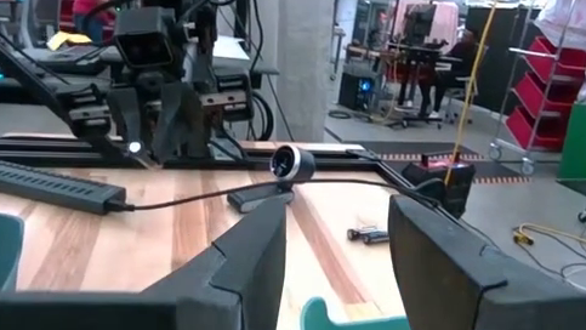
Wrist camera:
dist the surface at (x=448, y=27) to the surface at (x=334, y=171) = 498.2 cm
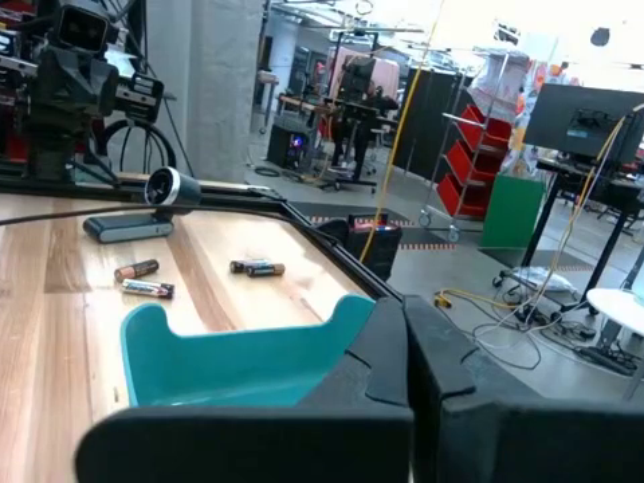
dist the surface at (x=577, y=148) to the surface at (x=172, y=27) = 258.7 cm
